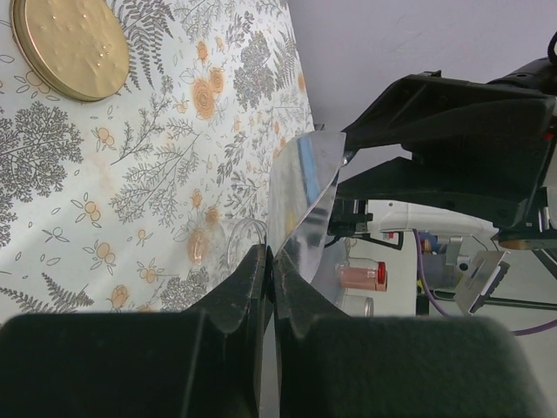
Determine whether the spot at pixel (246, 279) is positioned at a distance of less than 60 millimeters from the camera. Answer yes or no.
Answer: no
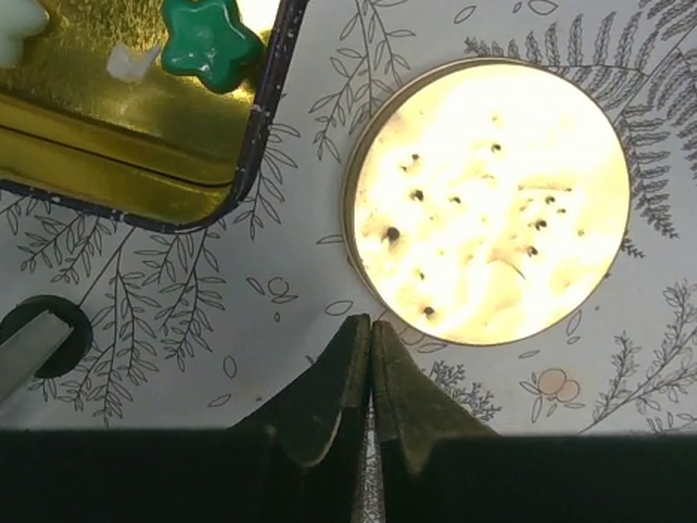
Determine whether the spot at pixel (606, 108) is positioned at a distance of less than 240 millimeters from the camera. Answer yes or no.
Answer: yes
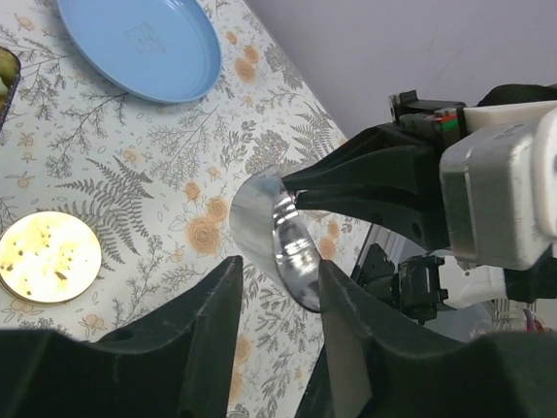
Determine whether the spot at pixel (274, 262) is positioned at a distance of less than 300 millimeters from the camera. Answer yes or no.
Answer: yes
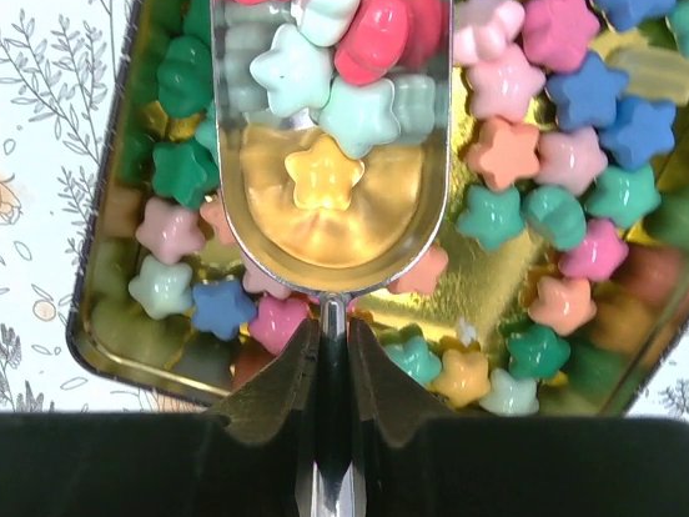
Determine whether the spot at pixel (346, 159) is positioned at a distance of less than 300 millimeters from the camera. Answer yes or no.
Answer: yes
